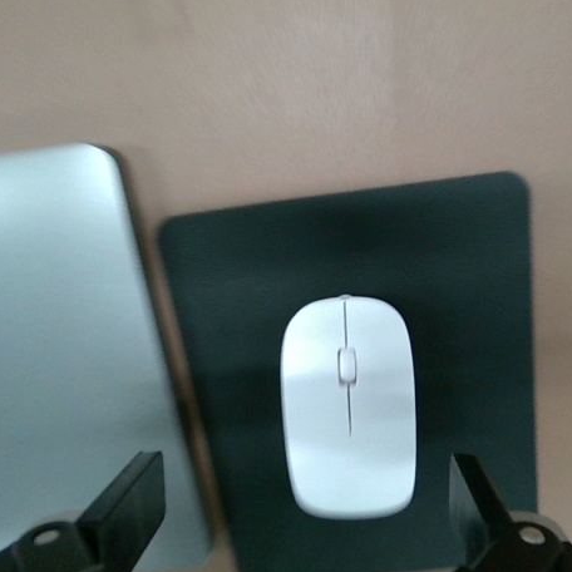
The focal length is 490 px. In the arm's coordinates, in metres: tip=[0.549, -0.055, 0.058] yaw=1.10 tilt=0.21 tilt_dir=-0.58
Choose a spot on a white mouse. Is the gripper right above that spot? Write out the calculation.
White mouse: pixel (348, 354)
Where the gripper would land: (318, 383)
Error right in the image ≈ 0.014 m
Error up in the image ≈ 0.013 m
Image right, in the arm's axes = (cos(yaw), sin(yaw)) = (cos(1.10), sin(1.10)) = (0.454, 0.891)
Image up, in the arm's axes = (-sin(yaw), cos(yaw)) = (-0.891, 0.454)
Move = error right × image right + error up × image up = 0.014 × (0.454, 0.891) + 0.013 × (-0.891, 0.454) = (-0.005, 0.018) m
Goal = tip + move = (0.549, -0.055) + (-0.005, 0.018) = (0.544, -0.037) m
Length of the move = √((-0.005)² + 0.018²) = 0.019 m
Lined up (within 0.02 m)? 0.019 < 0.02, so yes
